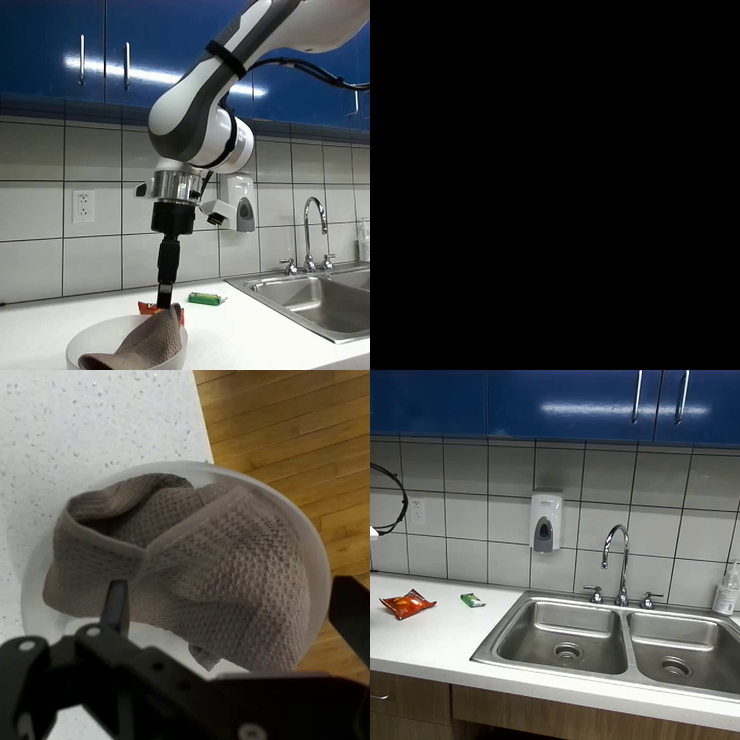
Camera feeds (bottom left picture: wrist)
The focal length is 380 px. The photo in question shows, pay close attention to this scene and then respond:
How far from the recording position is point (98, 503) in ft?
0.568

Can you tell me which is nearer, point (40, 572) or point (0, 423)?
point (40, 572)

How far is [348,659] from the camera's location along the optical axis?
1694 millimetres

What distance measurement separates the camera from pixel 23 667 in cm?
9.3

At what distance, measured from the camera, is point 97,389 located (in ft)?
0.828

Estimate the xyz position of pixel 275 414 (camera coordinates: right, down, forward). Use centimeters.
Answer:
(26.9, -42.1, 114.4)

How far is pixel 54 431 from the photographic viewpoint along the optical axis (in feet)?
0.856

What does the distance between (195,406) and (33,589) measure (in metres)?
0.168

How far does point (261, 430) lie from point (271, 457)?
8.9 cm

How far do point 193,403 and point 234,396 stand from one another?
3.007ft

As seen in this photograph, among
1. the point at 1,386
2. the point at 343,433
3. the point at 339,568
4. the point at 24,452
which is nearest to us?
the point at 1,386

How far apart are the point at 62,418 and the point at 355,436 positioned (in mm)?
1171

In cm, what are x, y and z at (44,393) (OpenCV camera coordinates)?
(-9.5, -11.0, 24.8)

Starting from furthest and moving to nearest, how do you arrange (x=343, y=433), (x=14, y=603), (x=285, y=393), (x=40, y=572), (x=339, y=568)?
1. (x=339, y=568)
2. (x=343, y=433)
3. (x=285, y=393)
4. (x=14, y=603)
5. (x=40, y=572)

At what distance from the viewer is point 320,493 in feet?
4.216

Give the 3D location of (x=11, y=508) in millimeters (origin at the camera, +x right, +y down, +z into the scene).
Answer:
(-134, -36, 281)

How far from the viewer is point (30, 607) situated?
225 mm

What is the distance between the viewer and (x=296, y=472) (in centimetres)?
123.7

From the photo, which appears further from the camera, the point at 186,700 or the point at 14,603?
the point at 14,603

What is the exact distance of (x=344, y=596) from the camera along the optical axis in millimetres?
153

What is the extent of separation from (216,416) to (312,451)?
0.335 m

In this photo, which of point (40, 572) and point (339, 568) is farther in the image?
point (339, 568)

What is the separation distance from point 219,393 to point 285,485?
37.2cm
